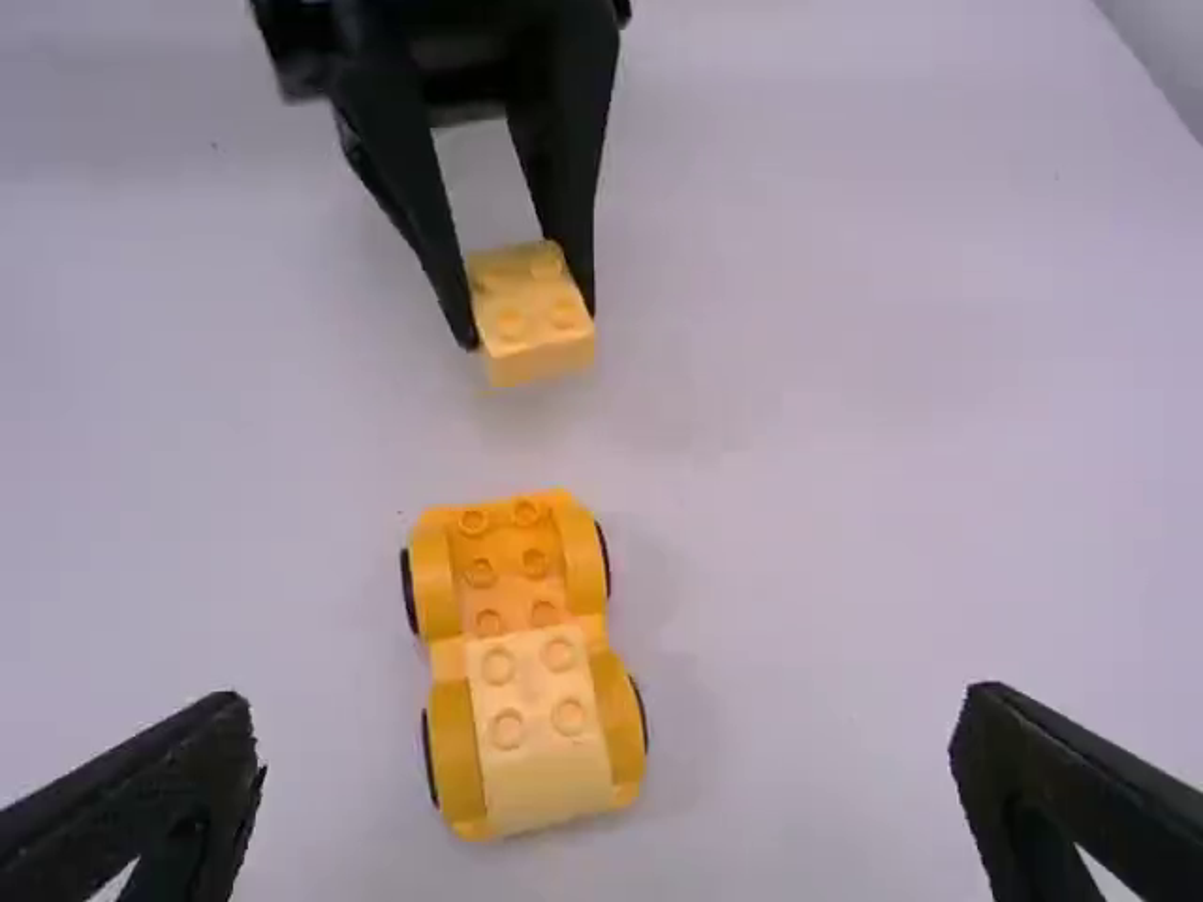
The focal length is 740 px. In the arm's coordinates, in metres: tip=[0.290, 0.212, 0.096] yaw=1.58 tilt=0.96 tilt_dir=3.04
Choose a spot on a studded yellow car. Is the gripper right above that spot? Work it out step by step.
Studded yellow car: at (532, 722)
Going straight down, the gripper lands at: (549, 794)
Error right in the picture ~ -0.005 m
Error up in the picture ~ 0.016 m
Picture right, in the arm's axes = (cos(yaw), sin(yaw)) = (cos(1.58), sin(1.58)) = (-0.009, 1.000)
Picture up, in the arm's axes = (-sin(yaw), cos(yaw)) = (-1.000, -0.009)
Move = error right * picture right + error up * picture up = -0.005 * (-0.009, 1.000) + 0.016 * (-1.000, -0.009) = (-0.016, -0.005) m
New position = tip + move = (0.290, 0.212) + (-0.016, -0.005) = (0.274, 0.207) m
Distance to move = sqrt((-0.016)**2 + (-0.005)**2) = 0.017 m
Lined up (within 0.02 m)? 0.017 < 0.02, so yes
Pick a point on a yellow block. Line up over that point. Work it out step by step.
Yellow block: at (529, 301)
Going straight down, the gripper lands at: (549, 794)
Error right in the picture ~ -0.012 m
Error up in the picture ~ 0.127 m
Picture right, in the arm's axes = (cos(yaw), sin(yaw)) = (cos(1.58), sin(1.58)) = (-0.009, 1.000)
Picture up, in the arm's axes = (-sin(yaw), cos(yaw)) = (-1.000, -0.009)
Move = error right * picture right + error up * picture up = -0.012 * (-0.009, 1.000) + 0.127 * (-1.000, -0.009) = (-0.127, -0.013) m
New position = tip + move = (0.290, 0.212) + (-0.127, -0.013) = (0.163, 0.199) m
Distance to move = sqrt((-0.127)**2 + (-0.013)**2) = 0.128 m
Lined up to begin with (within 0.02 m)? 0.128 >= 0.02, so no
